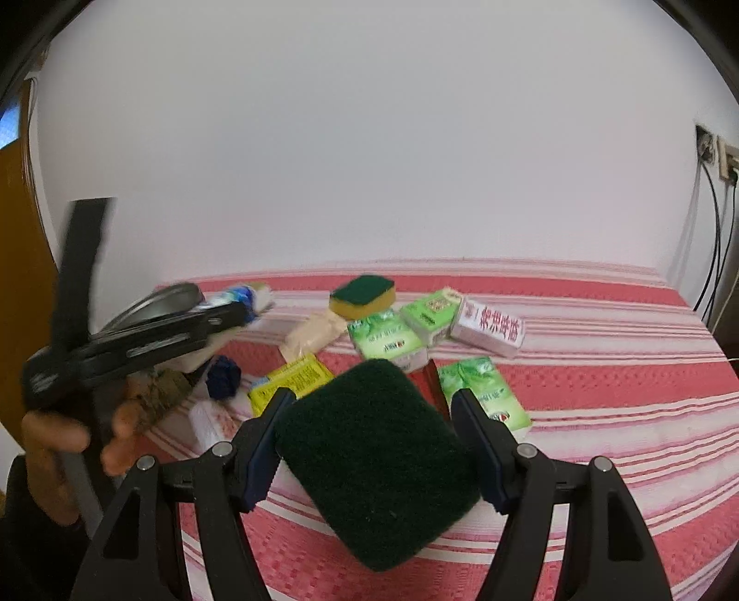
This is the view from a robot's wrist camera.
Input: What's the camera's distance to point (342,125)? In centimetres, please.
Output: About 35.9 centimetres.
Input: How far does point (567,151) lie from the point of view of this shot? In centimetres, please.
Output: The depth is 30.8 centimetres.
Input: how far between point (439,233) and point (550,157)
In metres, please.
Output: That's roughly 0.222 metres.
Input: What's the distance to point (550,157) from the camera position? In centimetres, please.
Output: I'd estimate 32.2 centimetres.
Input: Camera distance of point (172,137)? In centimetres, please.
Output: About 39.9 centimetres from the camera.
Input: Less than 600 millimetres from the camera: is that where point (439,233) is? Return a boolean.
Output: true
